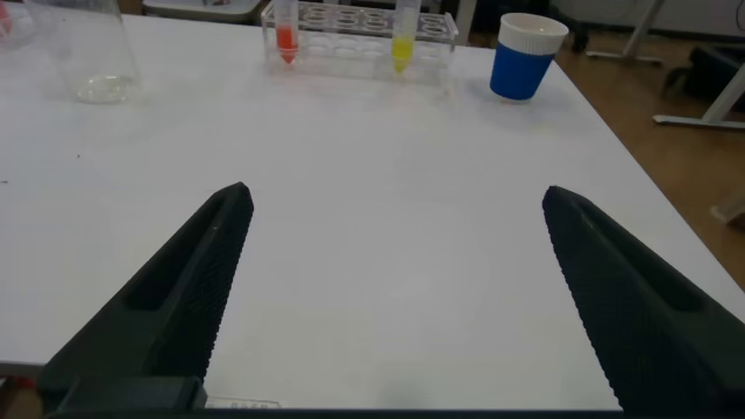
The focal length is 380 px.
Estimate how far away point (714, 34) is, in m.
3.266
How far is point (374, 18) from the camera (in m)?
0.498
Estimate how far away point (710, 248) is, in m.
1.363
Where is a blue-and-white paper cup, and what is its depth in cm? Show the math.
Position in the image: (531, 34)
Edge pixels: (496, 53), (550, 62)
Size in pixels = √((550 − 496)² + (62 − 53)²) = 55 px
Physical size ≈ 6.4 cm
Distance = focal length × physical size ÷ size in pixels = 380 × 6.4 ÷ 55 = 44.2 cm
